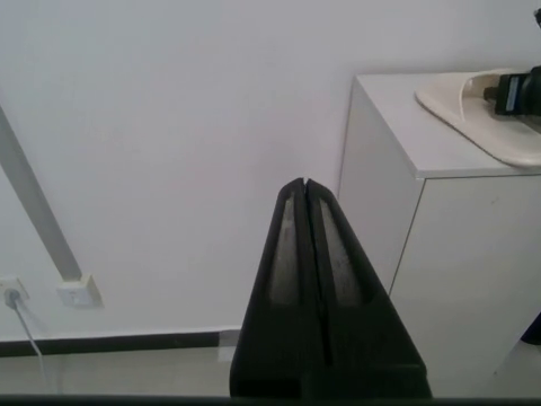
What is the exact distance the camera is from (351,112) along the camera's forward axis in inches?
23.07

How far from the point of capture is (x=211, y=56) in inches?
21.16

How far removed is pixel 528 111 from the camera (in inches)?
14.82

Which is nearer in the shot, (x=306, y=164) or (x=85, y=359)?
(x=306, y=164)

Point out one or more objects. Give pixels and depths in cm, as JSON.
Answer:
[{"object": "cabinet", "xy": [445, 259], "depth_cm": 41.8}]

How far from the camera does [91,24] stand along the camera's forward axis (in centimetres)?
50.3

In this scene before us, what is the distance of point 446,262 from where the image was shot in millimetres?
420

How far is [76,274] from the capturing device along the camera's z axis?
0.795m

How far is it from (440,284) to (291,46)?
1.252 feet

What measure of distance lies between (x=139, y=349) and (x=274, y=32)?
0.867 m

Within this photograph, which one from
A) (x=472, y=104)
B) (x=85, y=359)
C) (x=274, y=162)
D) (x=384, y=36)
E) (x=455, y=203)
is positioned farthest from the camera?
(x=85, y=359)

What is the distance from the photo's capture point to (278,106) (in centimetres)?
59.1

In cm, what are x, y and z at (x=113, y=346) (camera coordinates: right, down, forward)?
(-41.7, 38.1, 97.6)

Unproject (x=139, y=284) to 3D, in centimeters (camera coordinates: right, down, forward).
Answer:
(-29.9, 18.6, 84.1)

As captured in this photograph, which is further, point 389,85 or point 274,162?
point 274,162

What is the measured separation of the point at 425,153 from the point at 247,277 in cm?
55.7

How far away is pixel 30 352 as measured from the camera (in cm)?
98.6

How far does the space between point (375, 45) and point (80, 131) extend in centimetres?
47.7
